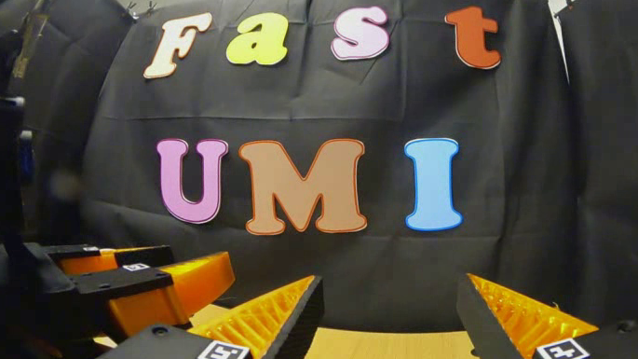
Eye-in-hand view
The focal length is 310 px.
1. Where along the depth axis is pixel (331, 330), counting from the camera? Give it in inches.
Along the camera's viewing axis, pixel (331, 330) is 32.6 inches out.
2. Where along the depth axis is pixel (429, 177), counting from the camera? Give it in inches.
Along the camera's viewing axis, pixel (429, 177) is 31.2 inches out.
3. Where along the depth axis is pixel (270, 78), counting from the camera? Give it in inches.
Along the camera's viewing axis, pixel (270, 78) is 38.1 inches out.
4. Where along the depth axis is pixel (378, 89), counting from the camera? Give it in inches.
Along the camera's viewing axis, pixel (378, 89) is 33.8 inches out.
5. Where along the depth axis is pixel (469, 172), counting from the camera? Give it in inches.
Along the camera's viewing axis, pixel (469, 172) is 30.2 inches out.
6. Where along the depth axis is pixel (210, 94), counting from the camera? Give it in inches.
Along the camera's viewing axis, pixel (210, 94) is 39.3 inches out.
